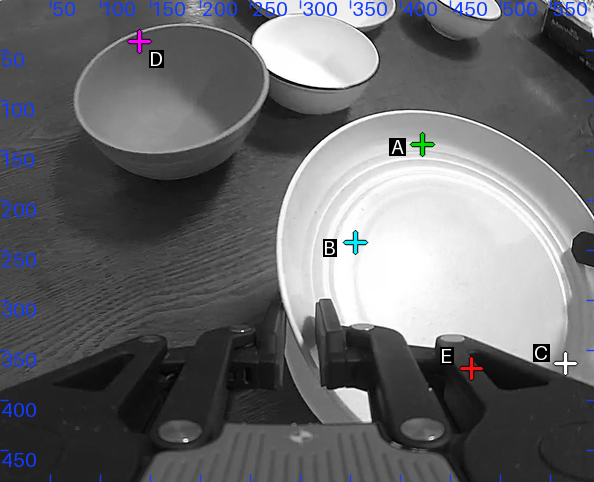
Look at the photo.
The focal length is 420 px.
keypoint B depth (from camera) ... 19.3 cm
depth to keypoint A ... 22.0 cm
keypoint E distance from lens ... 8.0 cm
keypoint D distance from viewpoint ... 30.8 cm
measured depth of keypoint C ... 18.3 cm
